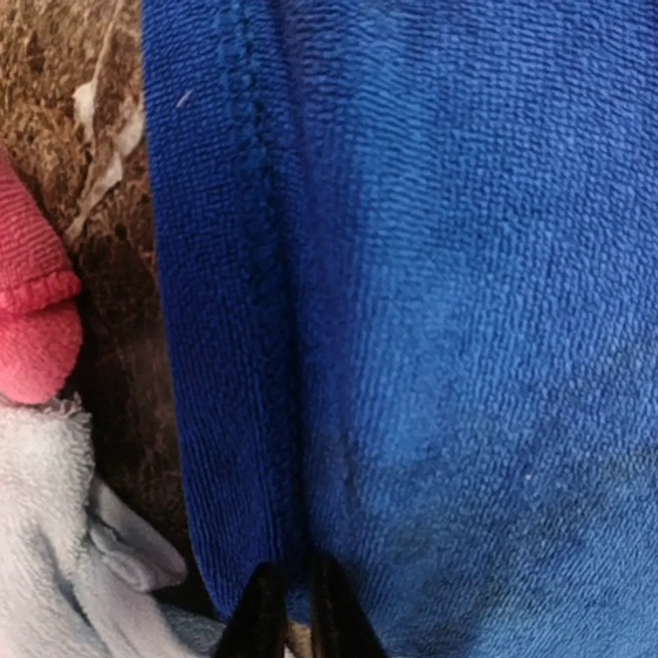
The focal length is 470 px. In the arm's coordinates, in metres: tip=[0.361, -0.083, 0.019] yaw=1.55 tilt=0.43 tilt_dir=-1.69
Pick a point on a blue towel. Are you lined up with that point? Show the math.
Blue towel: pixel (446, 218)
Where the gripper would land: (301, 575)
Offset right in the picture ≈ 0.021 m
Offset up in the picture ≈ 0.075 m
Picture right, in the arm's axes = (cos(yaw), sin(yaw)) = (cos(1.55), sin(1.55)) = (0.021, 1.000)
Picture up, in the arm's axes = (-sin(yaw), cos(yaw)) = (-1.000, 0.021)
Move = offset right × picture right + offset up × picture up = 0.021 × (0.021, 1.000) + 0.075 × (-1.000, 0.021) = (-0.075, 0.023) m
Goal = tip + move = (0.361, -0.083) + (-0.075, 0.023) = (0.286, -0.060) m
Distance to move = √((-0.075)² + 0.023²) = 0.078 m
Lined up (within 0.02 m)? 0.078 ≥ 0.02, so no
